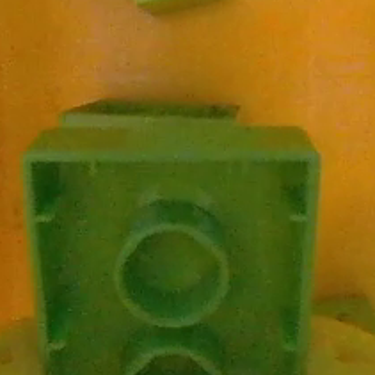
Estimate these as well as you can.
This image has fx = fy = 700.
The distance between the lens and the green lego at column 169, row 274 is 3.0 inches.
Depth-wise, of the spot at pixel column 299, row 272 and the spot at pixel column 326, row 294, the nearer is the spot at pixel column 299, row 272.
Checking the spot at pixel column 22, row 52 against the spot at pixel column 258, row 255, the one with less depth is the spot at pixel column 258, row 255.
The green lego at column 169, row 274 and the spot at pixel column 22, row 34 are 3.6 inches apart.
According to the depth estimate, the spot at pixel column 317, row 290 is 6.3 inches from the camera.
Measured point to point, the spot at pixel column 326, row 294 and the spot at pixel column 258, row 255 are 3.4 inches apart.
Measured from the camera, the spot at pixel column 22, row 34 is 5.9 inches away.
